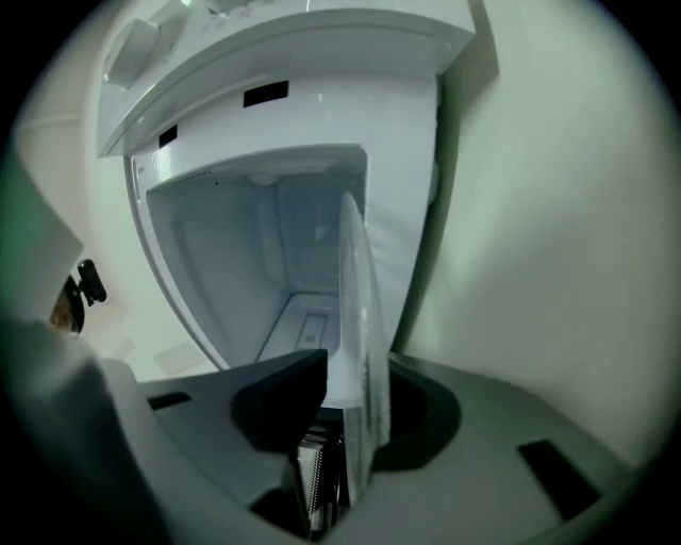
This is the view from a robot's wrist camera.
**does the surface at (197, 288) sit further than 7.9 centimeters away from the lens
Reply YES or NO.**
YES

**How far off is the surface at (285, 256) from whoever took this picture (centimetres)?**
~36.5 centimeters

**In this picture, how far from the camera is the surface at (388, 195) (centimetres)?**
~7.3 centimeters

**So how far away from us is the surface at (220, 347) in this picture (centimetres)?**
~17.6 centimeters

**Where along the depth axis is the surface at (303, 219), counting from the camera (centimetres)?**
~33.1 centimeters

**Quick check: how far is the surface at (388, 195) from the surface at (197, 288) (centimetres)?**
~20.3 centimeters

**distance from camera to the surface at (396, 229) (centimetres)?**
~8.2 centimeters

